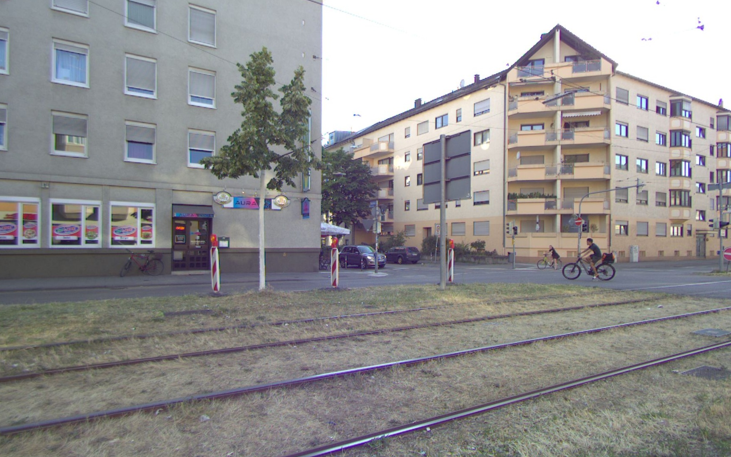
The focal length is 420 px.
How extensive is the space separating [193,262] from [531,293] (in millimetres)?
14763

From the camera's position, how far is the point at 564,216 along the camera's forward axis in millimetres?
35712

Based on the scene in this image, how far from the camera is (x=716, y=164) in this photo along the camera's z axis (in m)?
46.7

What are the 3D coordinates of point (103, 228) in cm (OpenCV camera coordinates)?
(-1072, 0, 1705)

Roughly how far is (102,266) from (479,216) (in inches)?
1257

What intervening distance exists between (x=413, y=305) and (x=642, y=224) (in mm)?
39596

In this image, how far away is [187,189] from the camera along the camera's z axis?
1885 cm

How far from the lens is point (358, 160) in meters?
50.2

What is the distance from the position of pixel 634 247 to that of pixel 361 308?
38.8 meters

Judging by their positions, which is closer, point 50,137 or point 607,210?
point 50,137

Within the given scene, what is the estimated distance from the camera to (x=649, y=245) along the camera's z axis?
1581 inches

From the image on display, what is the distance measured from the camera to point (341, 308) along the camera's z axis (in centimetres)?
853

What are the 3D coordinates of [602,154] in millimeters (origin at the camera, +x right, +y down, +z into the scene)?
(20058, -6064, 36509)

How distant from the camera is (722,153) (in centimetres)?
4666

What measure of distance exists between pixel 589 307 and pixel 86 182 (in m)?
18.1

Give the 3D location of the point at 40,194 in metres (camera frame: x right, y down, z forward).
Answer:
(-12.47, -1.27, 15.95)

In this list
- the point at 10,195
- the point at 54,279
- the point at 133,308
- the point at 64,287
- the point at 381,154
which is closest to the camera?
the point at 133,308

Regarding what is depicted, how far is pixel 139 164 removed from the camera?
58.4 ft

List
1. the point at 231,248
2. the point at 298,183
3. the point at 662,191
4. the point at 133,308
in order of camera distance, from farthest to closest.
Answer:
the point at 662,191 > the point at 298,183 > the point at 231,248 > the point at 133,308

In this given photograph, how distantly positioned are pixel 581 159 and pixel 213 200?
2949 cm

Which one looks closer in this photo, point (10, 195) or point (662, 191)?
point (10, 195)

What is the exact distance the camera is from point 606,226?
36537 mm

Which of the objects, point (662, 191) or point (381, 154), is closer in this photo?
point (662, 191)
